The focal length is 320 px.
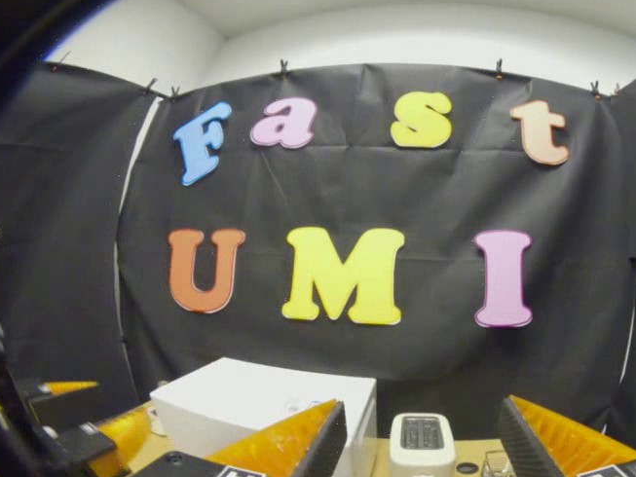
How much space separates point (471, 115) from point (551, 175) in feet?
1.149

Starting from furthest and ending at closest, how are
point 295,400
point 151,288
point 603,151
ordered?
point 151,288, point 603,151, point 295,400

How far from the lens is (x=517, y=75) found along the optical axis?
0.833m

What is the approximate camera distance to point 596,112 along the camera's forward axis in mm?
694

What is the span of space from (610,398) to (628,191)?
2.646 ft

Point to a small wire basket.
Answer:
(499, 475)

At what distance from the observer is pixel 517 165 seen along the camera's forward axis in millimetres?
798

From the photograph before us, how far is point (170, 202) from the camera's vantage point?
1.158 meters

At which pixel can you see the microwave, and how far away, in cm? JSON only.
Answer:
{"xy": [252, 407], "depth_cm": 50.5}

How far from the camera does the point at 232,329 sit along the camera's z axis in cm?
97.4

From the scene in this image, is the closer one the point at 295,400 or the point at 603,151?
the point at 295,400

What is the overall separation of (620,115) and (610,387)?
3.619 ft

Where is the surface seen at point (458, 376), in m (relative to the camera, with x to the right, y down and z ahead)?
(0.389, 0.454, 0.749)

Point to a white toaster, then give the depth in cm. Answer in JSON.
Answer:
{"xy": [421, 458], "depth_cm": 40.4}

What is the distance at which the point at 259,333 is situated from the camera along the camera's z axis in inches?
37.19

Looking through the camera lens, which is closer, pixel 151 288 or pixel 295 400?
pixel 295 400

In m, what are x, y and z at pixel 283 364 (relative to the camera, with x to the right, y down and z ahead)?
(-0.128, 0.438, 0.910)

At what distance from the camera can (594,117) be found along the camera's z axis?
694 millimetres

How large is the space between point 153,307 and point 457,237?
3.750 ft

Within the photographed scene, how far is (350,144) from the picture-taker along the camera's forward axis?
3.297 ft
